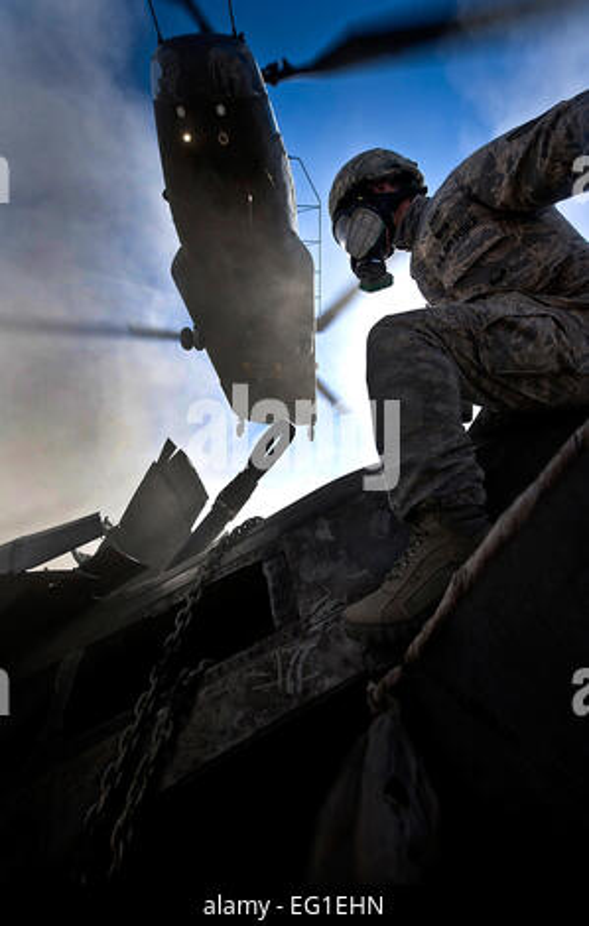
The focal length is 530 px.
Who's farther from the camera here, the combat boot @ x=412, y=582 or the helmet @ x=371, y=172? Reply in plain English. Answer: Measured from the camera, the farther of the combat boot @ x=412, y=582 and the helmet @ x=371, y=172 is the helmet.
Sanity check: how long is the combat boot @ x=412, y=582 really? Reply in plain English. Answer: The actual length of the combat boot @ x=412, y=582 is close to 0.26m.
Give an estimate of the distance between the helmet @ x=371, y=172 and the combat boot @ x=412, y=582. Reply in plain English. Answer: The direct distance between the helmet @ x=371, y=172 and the combat boot @ x=412, y=582 works out to 1.14m.
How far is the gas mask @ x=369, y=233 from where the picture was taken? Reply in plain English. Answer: The range from the camera to the gas mask @ x=369, y=233 is 1.35m.
